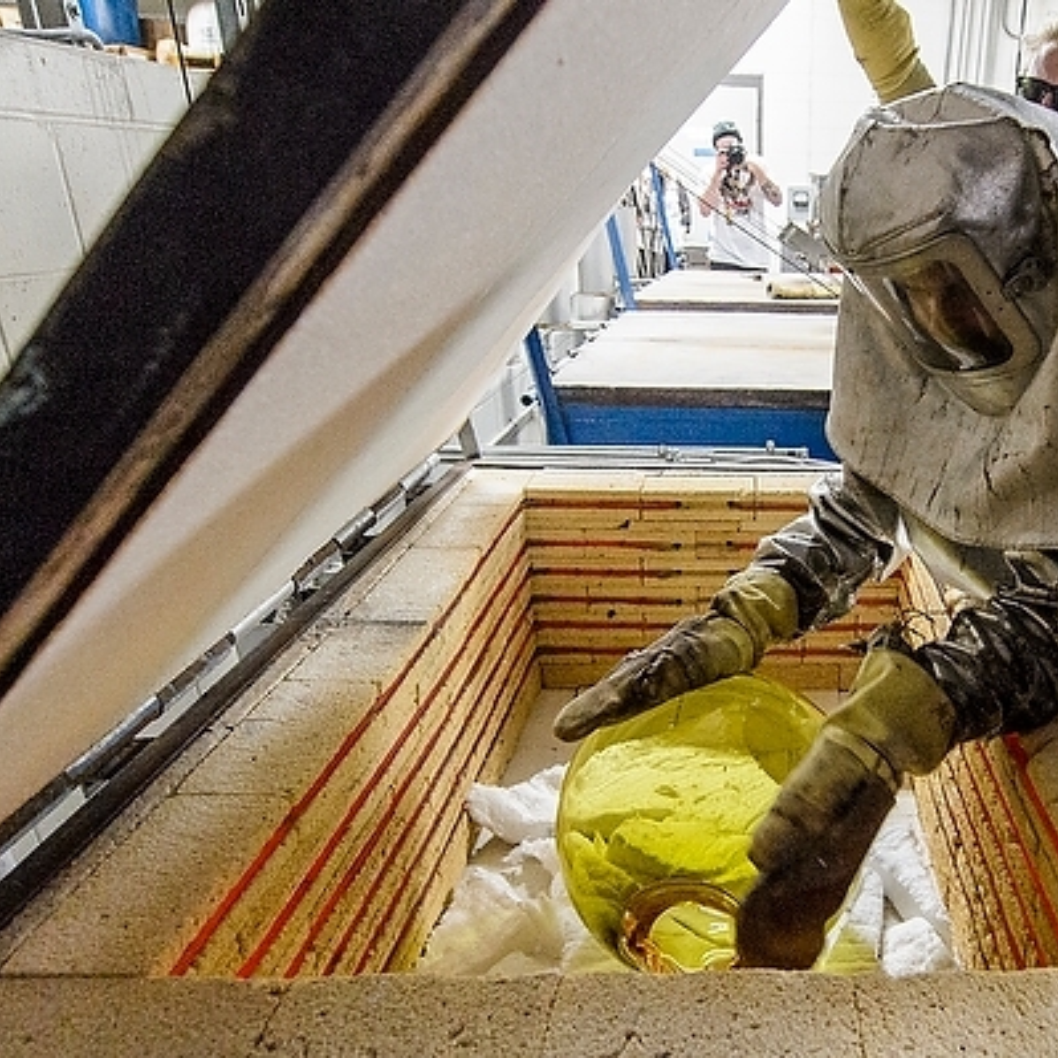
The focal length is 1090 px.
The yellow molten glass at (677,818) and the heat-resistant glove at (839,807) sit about 8 inches from each other.
